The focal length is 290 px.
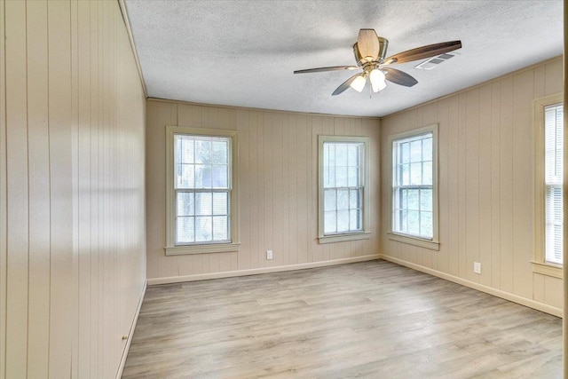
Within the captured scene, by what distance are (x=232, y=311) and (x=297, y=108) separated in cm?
311

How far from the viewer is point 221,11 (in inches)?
80.7

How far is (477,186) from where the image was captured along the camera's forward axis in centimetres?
368

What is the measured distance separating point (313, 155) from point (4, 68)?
4446 mm

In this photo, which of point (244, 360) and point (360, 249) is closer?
point (244, 360)

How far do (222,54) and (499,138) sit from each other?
3.29m

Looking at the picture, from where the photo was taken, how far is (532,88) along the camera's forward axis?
10.2 ft

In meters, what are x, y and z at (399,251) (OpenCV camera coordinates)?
(2.00, 1.07, 4.96)

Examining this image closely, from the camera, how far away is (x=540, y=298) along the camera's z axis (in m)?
3.05

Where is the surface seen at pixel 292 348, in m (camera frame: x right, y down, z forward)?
(0.07, 1.32, 2.40)

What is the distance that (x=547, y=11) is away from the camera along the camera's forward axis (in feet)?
6.81

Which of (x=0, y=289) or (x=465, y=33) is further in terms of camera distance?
(x=465, y=33)

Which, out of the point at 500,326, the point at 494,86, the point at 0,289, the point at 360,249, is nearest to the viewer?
the point at 0,289

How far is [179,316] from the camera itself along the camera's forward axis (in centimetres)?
302

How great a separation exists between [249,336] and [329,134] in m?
3.52

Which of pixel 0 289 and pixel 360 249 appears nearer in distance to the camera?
pixel 0 289

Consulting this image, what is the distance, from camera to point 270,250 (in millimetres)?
4613

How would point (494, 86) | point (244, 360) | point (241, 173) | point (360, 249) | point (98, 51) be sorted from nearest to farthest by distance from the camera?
point (98, 51) → point (244, 360) → point (494, 86) → point (241, 173) → point (360, 249)

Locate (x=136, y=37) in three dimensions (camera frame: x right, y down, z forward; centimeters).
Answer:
(-122, -125, 237)

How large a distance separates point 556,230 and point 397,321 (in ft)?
6.18

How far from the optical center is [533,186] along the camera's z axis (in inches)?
121

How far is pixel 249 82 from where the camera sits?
340 cm

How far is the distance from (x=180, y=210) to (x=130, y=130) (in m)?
1.89
